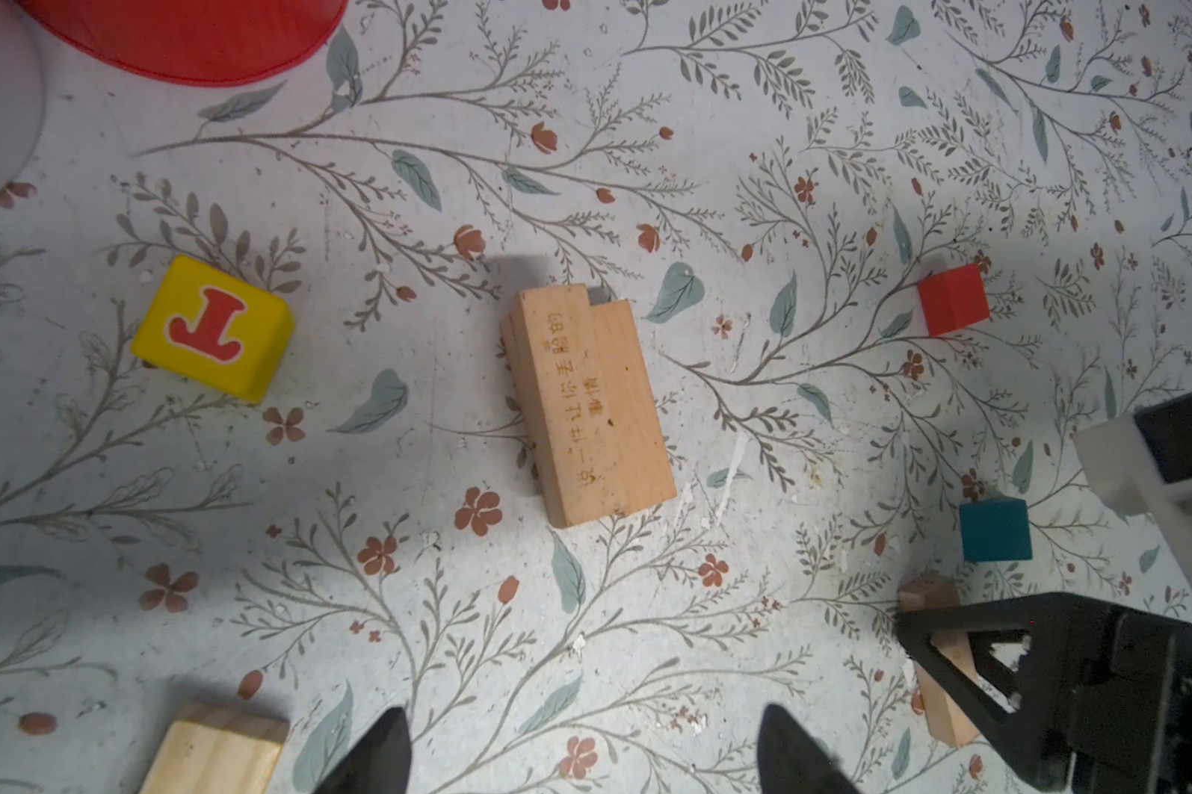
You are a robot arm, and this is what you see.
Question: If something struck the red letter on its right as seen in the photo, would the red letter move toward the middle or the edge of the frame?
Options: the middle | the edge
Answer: the edge

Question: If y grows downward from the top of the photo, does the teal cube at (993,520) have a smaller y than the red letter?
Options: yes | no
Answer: no

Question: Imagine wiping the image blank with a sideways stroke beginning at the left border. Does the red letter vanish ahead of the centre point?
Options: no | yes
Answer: yes

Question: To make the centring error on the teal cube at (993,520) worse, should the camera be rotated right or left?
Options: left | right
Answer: left

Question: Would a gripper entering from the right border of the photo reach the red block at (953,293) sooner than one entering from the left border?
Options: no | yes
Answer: yes

